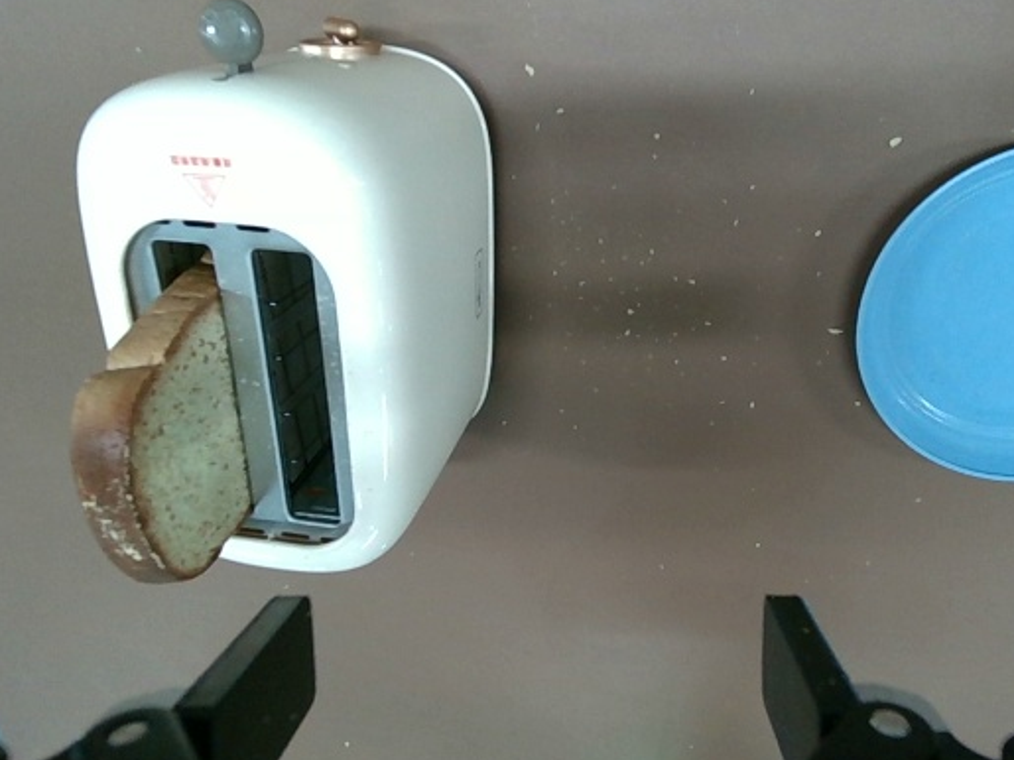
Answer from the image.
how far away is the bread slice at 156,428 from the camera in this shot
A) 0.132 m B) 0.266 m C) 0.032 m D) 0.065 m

B) 0.266 m

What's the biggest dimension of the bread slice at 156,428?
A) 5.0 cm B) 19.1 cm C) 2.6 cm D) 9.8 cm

D) 9.8 cm

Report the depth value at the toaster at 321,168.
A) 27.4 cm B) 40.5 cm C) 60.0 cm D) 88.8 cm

A) 27.4 cm

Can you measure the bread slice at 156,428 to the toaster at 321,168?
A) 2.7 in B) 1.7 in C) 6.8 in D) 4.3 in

D) 4.3 in

